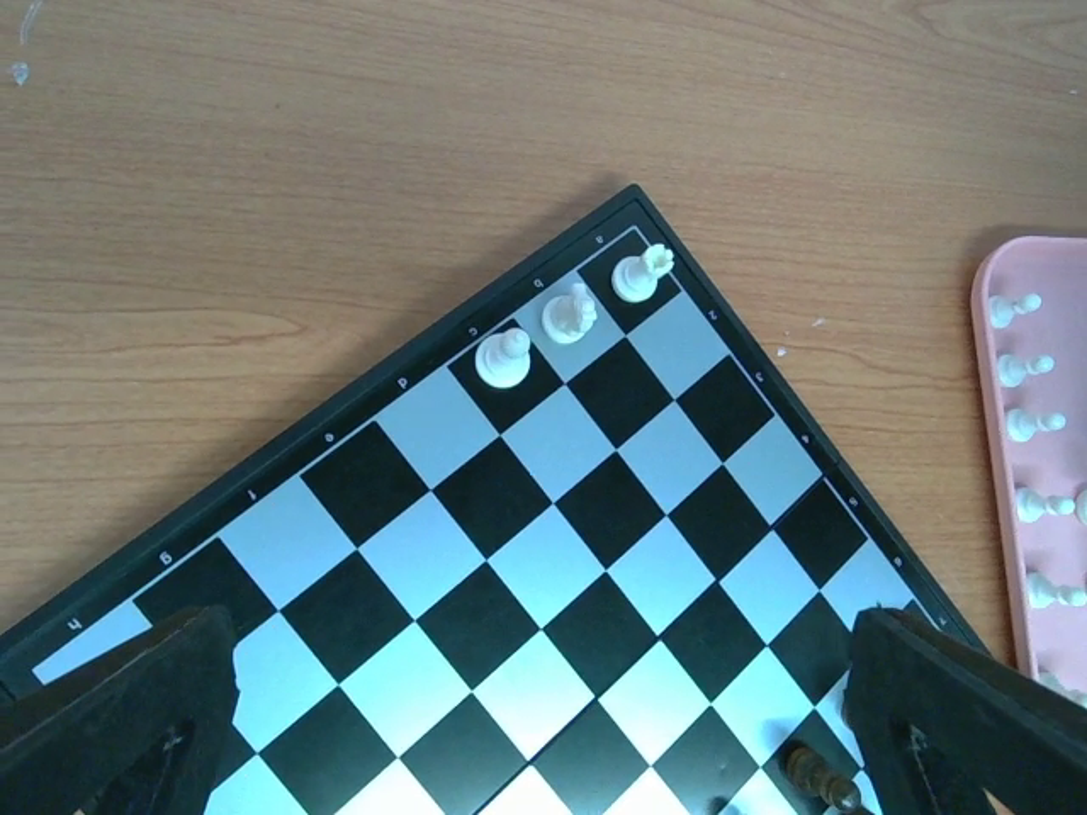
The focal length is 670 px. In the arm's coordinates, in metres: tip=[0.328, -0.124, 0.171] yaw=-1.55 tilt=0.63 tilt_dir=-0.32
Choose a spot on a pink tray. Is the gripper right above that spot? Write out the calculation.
Pink tray: at (1047, 267)
Going straight down, the gripper lands at: (445, 570)
Error right in the image ≈ 0.296 m
Error up in the image ≈ 0.141 m
Image right, in the arm's axes = (cos(yaw), sin(yaw)) = (cos(-1.55), sin(-1.55)) = (0.021, -1.000)
Image up, in the arm's axes = (-sin(yaw), cos(yaw)) = (1.000, 0.021)
Move = error right · image right + error up · image up = 0.296 · (0.021, -1.000) + 0.141 · (1.000, 0.021) = (0.147, -0.293) m
New position = tip + move = (0.328, -0.124) + (0.147, -0.293) = (0.475, -0.417) m
Distance to move = √(0.147² + (-0.293)²) = 0.328 m
Lined up (within 0.02 m)? 0.328 ≥ 0.02, so no
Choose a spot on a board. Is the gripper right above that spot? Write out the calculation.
Board: at (574, 590)
Going straight down, the gripper lands at: (445, 570)
Error right in the image ≈ 0.047 m
Error up in the image ≈ -0.008 m
Image right, in the arm's axes = (cos(yaw), sin(yaw)) = (cos(-1.55), sin(-1.55)) = (0.021, -1.000)
Image up, in the arm's axes = (-sin(yaw), cos(yaw)) = (1.000, 0.021)
Move = error right · image right + error up · image up = 0.047 · (0.021, -1.000) + (-0.008) · (1.000, 0.021) = (-0.007, -0.047) m
New position = tip + move = (0.328, -0.124) + (-0.007, -0.047) = (0.321, -0.171) m
Distance to move = √((-0.007)² + (-0.047)²) = 0.048 m
Lined up (within 0.02 m)? 0.048 ≥ 0.02, so no
